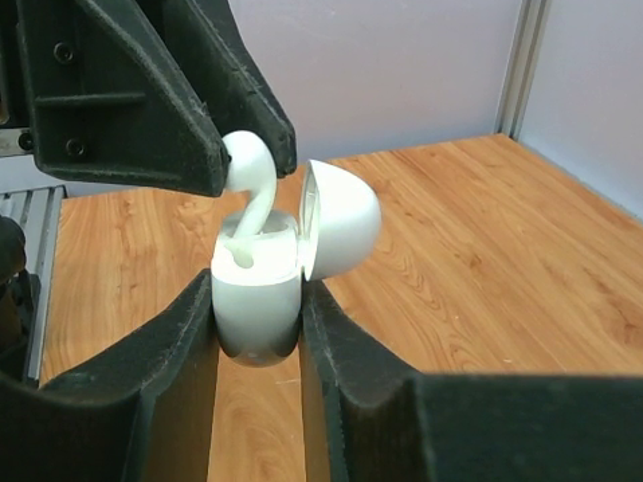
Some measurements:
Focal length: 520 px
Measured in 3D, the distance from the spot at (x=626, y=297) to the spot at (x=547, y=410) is 61.7 cm.
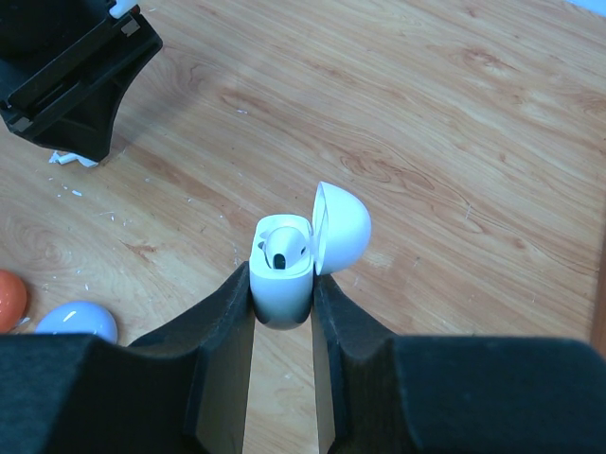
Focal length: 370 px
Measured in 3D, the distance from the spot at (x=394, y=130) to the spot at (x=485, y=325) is 18.0 cm.
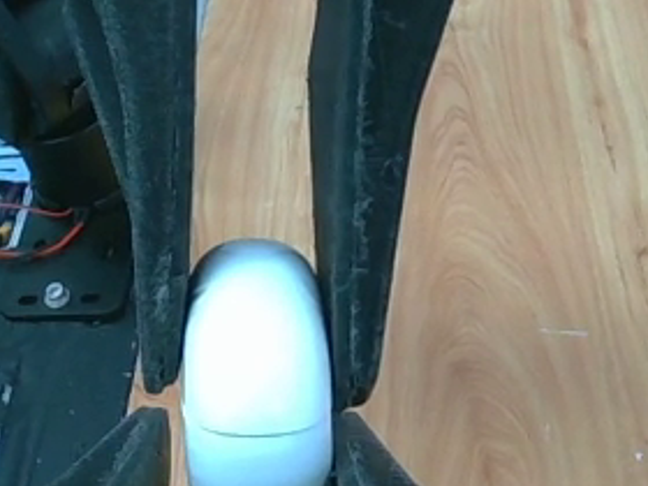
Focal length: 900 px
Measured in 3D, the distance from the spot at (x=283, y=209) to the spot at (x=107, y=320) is 11.7 cm.
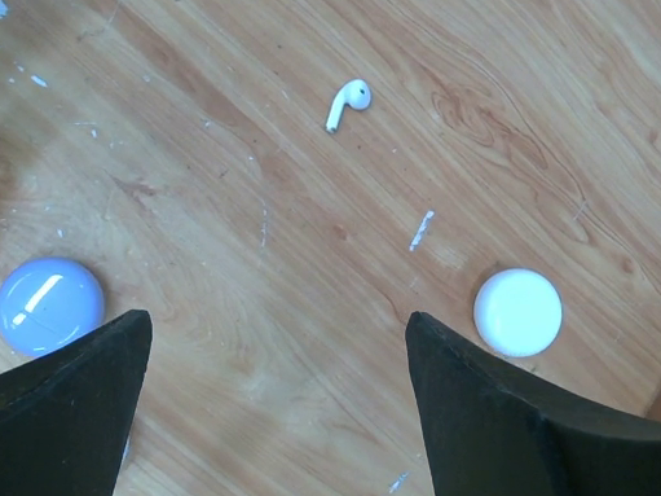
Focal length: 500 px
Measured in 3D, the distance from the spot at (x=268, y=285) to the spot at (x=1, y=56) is 18.2 cm.
